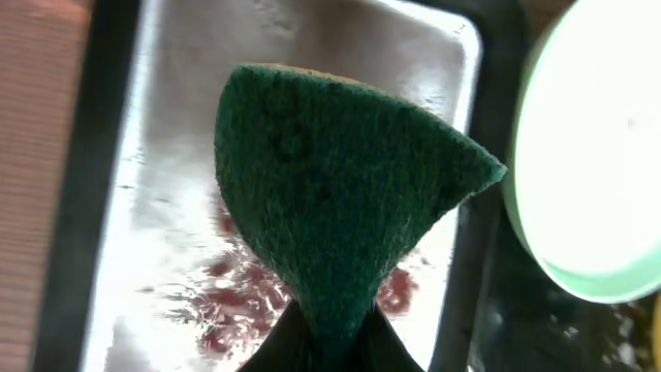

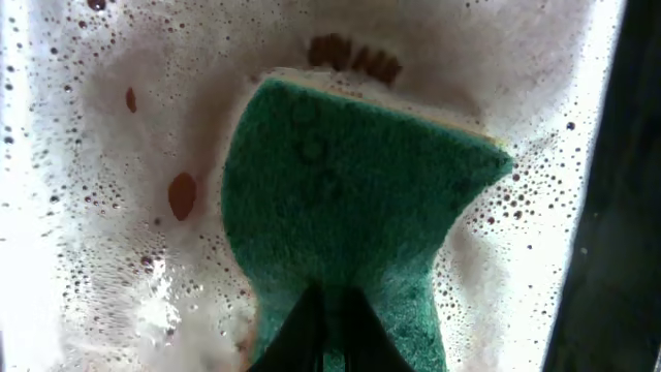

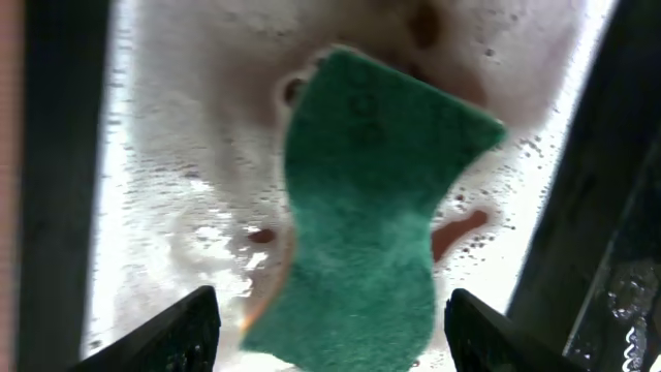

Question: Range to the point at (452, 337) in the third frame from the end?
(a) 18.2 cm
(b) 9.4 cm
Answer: a

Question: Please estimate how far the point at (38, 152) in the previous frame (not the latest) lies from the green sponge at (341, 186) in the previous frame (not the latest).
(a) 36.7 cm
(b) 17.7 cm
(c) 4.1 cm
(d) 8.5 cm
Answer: d

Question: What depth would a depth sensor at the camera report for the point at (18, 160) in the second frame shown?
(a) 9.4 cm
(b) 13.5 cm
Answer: a

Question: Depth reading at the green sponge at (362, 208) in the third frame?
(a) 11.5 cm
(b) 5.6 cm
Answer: a

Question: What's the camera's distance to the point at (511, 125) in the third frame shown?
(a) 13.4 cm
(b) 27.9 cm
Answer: a

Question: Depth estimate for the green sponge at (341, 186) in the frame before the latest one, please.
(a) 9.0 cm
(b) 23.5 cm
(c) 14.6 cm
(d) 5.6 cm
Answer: a

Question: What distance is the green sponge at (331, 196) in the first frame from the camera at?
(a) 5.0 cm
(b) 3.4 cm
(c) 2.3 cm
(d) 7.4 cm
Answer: d

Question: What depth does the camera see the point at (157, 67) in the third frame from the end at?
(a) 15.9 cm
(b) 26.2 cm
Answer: a

